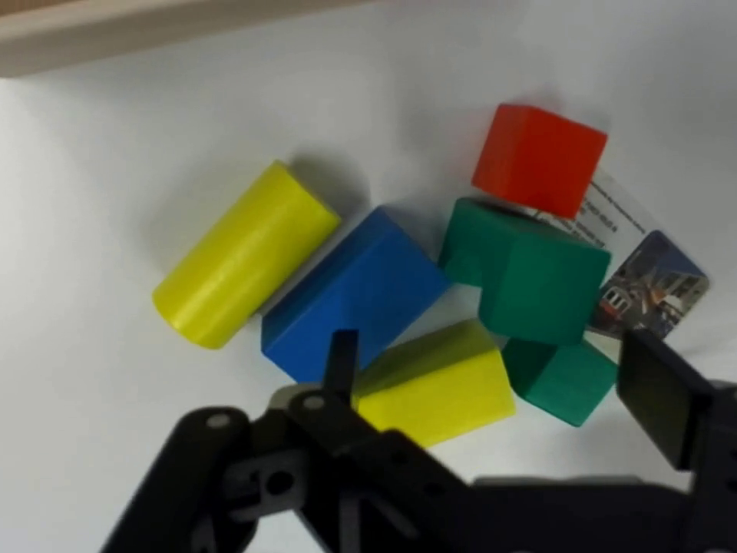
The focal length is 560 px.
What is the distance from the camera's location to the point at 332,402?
0.387 ft

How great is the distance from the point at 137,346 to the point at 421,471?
0.147 meters

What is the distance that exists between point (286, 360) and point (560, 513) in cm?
10.9

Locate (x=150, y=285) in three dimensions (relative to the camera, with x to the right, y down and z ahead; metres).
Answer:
(-0.075, 0.003, 0.198)

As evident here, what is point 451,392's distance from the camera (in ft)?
0.638

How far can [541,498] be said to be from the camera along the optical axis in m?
0.090

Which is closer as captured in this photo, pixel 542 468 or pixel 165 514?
pixel 165 514

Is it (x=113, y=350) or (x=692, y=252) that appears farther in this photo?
(x=692, y=252)

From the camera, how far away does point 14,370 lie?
20.1 centimetres

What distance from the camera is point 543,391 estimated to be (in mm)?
201

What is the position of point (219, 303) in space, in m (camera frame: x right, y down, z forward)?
(-0.045, 0.008, 0.174)

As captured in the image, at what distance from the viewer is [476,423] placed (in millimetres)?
200

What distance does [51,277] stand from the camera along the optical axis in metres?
0.193

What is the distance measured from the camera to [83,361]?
20.3 centimetres

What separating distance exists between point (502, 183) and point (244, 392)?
0.122m

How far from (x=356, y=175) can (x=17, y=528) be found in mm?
187

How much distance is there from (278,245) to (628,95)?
0.137 meters

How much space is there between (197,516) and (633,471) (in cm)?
23.4

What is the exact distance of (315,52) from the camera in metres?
0.184

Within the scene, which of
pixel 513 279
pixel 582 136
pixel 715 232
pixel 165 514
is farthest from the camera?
pixel 715 232

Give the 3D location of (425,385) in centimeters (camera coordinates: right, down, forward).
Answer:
(2.0, 3.8, 19.2)

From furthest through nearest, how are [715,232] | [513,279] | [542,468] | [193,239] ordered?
[542,468]
[715,232]
[193,239]
[513,279]
